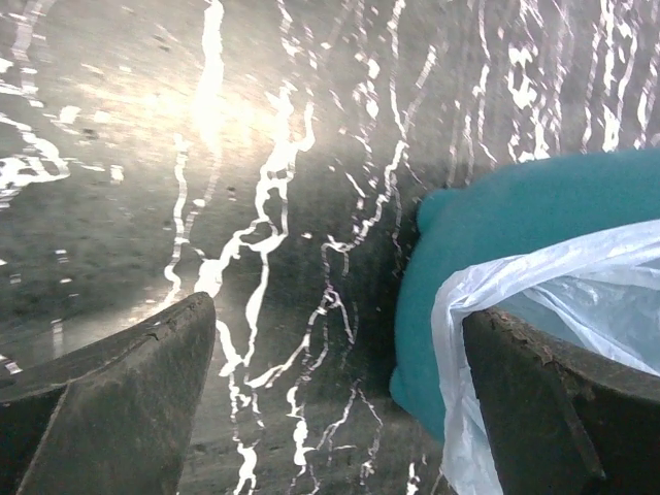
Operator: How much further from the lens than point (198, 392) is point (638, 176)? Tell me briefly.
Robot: 3.6 cm.
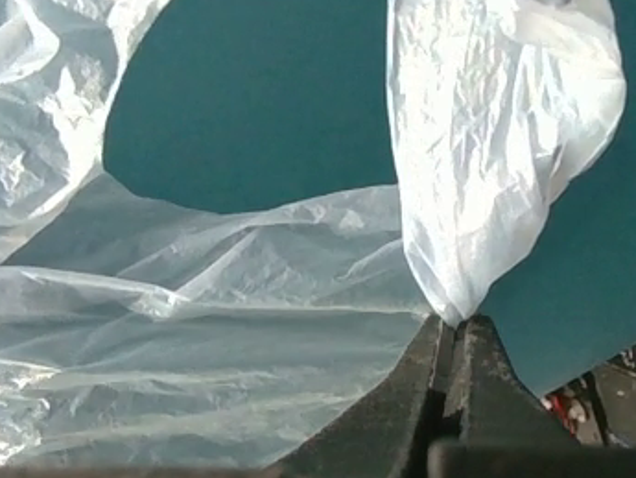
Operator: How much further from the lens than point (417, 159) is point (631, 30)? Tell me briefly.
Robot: 3.4 cm.
